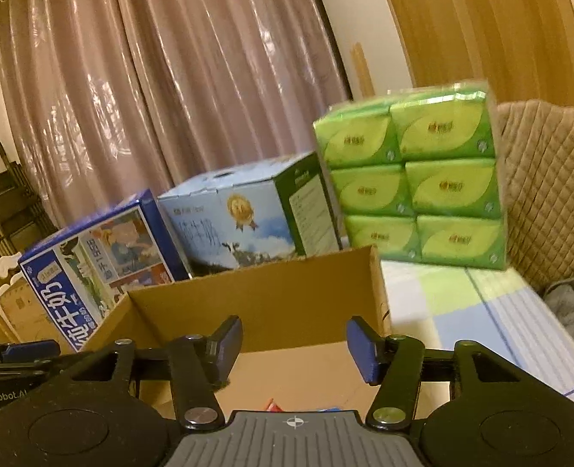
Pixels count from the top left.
### Estimate the distance between the camera and the table at x=510, y=327.
29.8cm.

### What is the distance between the camera and the quilted chair at x=549, y=189?
49.3cm.

### For this image, is the camera closer to the spot at x=460, y=166 or not, when compared with the spot at x=133, y=190? Answer yes or no.
Yes.

### How far is the spot at x=171, y=165 from where the picture was taken?
136.6cm.

### What depth does the camera see the spot at x=398, y=358 at?
8.0cm.

### Checking: how far is the spot at x=307, y=346 from my camera right now?
39.3cm.

